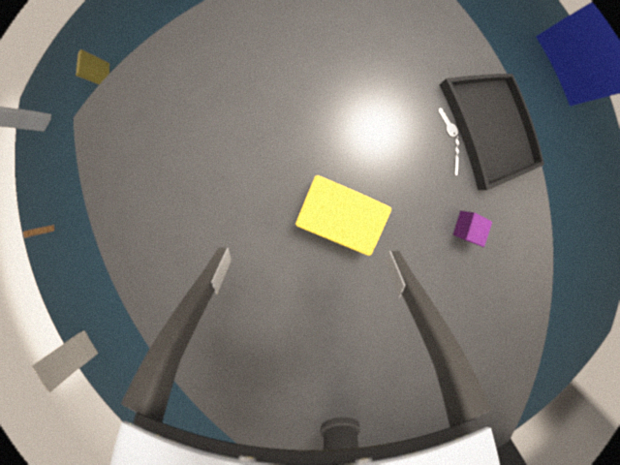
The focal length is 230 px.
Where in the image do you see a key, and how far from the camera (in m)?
(449,126), 0.267 m

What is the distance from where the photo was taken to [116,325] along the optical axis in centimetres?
137.9

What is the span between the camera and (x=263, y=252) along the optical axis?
0.317 metres

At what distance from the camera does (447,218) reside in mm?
294

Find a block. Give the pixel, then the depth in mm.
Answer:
(472, 228), 255 mm

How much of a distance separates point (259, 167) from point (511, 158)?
0.420m

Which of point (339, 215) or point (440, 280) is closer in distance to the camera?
point (339, 215)

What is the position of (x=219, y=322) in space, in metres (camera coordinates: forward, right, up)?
(0.343, -0.153, -0.152)

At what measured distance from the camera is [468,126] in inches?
9.65

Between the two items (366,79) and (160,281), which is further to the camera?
(160,281)

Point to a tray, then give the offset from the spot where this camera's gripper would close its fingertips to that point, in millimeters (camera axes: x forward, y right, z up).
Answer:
(493,127), offset (111, 304, 190)

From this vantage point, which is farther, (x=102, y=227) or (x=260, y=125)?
(x=102, y=227)

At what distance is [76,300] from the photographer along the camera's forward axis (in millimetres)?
1404

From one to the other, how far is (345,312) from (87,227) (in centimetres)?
211.6

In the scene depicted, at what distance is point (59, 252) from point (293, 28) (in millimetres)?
2878

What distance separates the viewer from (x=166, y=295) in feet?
1.123

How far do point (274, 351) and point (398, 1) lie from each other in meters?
0.662

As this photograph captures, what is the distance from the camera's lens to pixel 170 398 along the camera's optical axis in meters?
1.493

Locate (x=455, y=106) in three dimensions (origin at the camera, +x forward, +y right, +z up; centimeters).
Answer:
(24.8, 21.4, 18.6)

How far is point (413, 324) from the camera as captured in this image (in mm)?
325

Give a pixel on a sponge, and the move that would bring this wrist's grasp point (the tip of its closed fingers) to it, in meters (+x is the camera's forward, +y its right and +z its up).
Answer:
(343, 215), offset (0.113, 0.040, 0.036)
